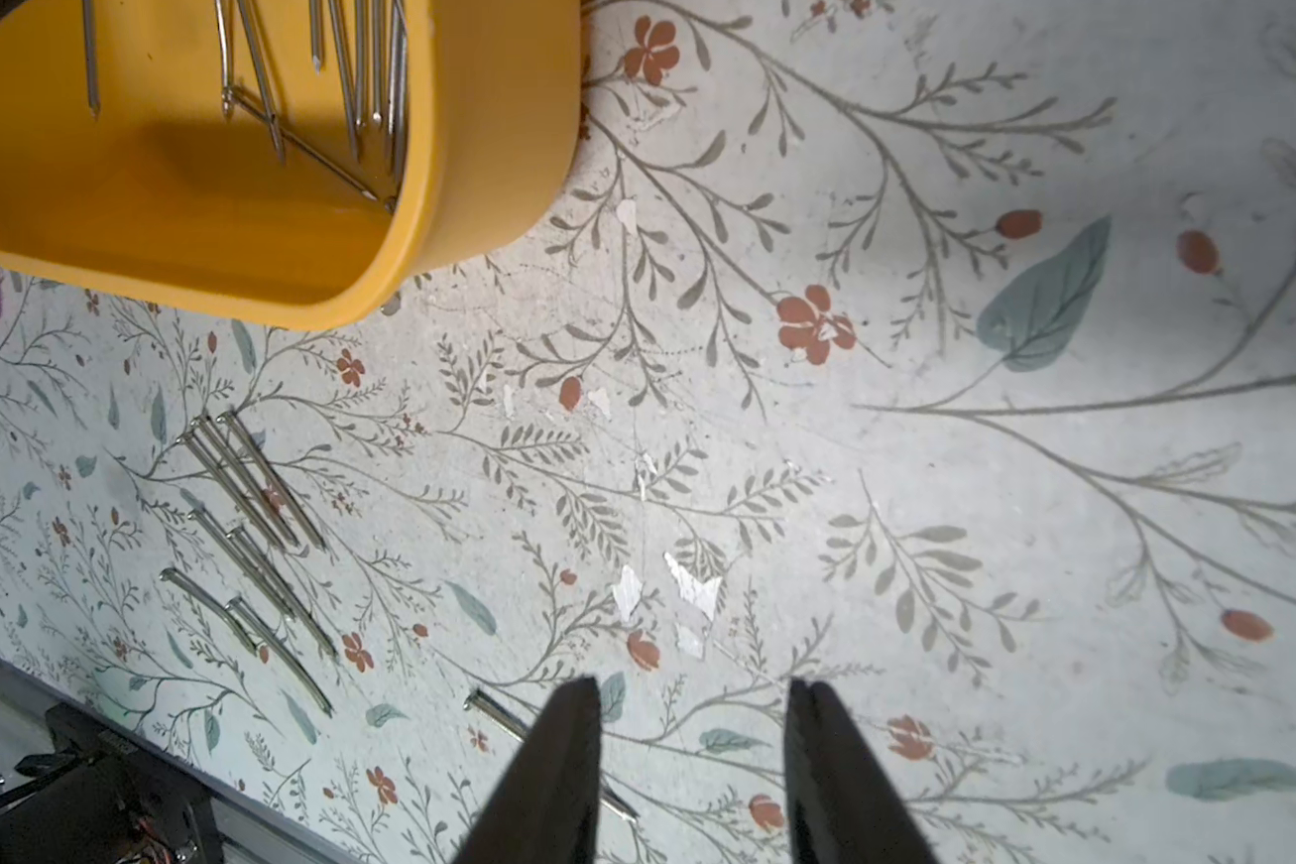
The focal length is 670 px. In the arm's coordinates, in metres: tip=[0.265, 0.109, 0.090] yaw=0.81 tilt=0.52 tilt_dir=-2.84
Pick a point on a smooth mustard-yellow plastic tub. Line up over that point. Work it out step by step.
Smooth mustard-yellow plastic tub: at (149, 201)
Spot straight below the gripper: (857, 481)
Offset right in the picture ≈ -0.280 m
Offset up in the picture ≈ 0.059 m
Picture right, in the arm's axes = (cos(yaw), sin(yaw)) = (cos(0.81), sin(0.81)) = (0.689, 0.724)
Picture up, in the arm's axes = (-sin(yaw), cos(yaw)) = (-0.724, 0.689)
Move = offset right × picture right + offset up × picture up = -0.280 × (0.689, 0.724) + 0.059 × (-0.724, 0.689) = (-0.236, -0.162) m
Target = tip + move = (0.265, 0.109) + (-0.236, -0.162) = (0.029, -0.053) m
Length of the move = √((-0.236)² + (-0.162)²) = 0.286 m
Lined up already (within 0.02 m)? 0.286 ≥ 0.02, so no
